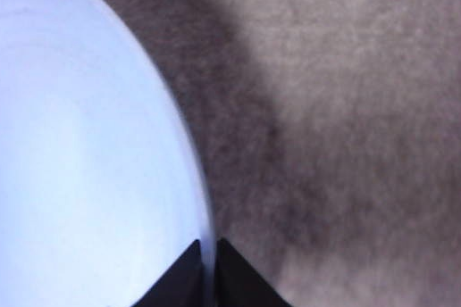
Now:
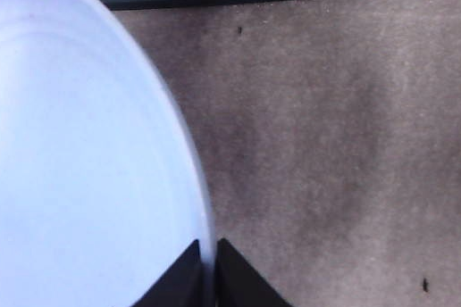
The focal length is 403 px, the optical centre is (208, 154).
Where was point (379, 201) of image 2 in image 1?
[407, 235]
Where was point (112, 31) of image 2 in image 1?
moved
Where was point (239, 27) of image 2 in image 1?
out of view
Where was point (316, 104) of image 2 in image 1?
[307, 58]
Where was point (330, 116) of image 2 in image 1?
[330, 81]
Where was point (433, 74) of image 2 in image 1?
out of view
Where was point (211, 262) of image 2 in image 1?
on the gripper
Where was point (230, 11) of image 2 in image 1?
out of view
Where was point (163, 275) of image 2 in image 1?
on the gripper
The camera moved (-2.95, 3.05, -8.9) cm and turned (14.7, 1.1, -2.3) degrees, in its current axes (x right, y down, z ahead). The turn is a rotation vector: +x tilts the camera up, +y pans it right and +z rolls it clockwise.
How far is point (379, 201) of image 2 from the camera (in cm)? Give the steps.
Same point in image 1: (407, 235)
Lens distortion: small
Corrected for the turn = (407, 235) rotated by (-14.7, -1.1, 2.3) degrees = (410, 359)
Shift in y = 359 − 201 = 158 px
Pixels from centre = 359 − 154 = 205 px
Depth = (focal length × move down − pixels from centre × move ahead) / shift = (403 × 3.05 − 205 × (-8.9)) / 158 = (1229.15 − (-1824.5)) / 158 = 3053.65 / 158 = 19.3 cm
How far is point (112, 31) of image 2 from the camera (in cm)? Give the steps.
Same point in image 1: it moved, so can't triangulate
Depth ≈ 12.7 cm
